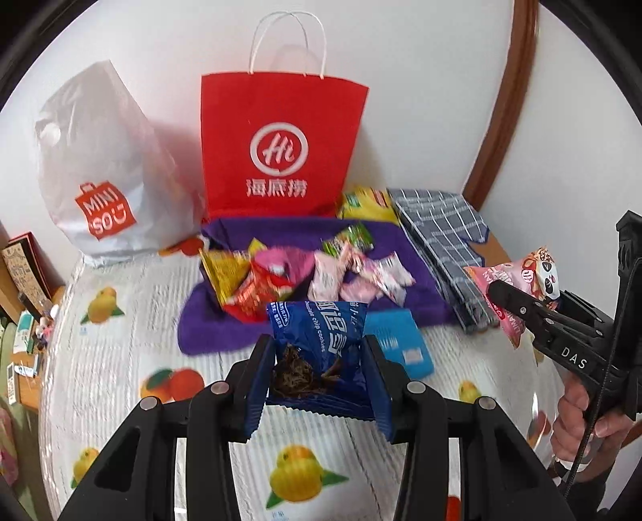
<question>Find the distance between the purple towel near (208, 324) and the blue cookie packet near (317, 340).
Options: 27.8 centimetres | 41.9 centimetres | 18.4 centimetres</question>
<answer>18.4 centimetres</answer>
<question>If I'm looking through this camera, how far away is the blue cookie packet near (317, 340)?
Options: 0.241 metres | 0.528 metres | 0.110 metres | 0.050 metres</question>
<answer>0.110 metres</answer>
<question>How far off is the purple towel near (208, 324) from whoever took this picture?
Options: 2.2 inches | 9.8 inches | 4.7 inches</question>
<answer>9.8 inches</answer>
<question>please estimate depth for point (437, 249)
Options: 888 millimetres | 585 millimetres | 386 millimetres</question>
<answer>386 millimetres</answer>
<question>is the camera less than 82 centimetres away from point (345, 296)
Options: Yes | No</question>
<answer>Yes</answer>
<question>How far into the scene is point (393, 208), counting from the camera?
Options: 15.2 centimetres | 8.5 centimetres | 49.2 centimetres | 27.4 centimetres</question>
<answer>49.2 centimetres</answer>
